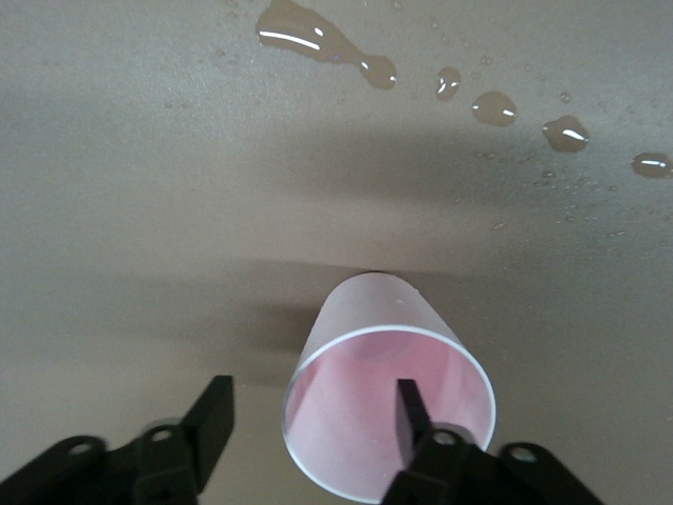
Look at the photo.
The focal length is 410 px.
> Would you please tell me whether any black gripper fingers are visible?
Yes, two black gripper fingers are visible.
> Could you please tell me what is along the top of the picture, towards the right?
Those are drops of liquid on the surface.
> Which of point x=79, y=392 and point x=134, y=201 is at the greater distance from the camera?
Point x=79, y=392.
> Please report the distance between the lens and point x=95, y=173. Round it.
Around 20 centimetres.
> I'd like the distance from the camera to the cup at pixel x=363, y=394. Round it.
Around 21 centimetres.
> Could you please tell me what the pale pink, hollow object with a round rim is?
It is a cup.
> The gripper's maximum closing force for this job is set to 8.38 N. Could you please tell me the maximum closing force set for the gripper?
The maximum closing force is set to 8.38 N.
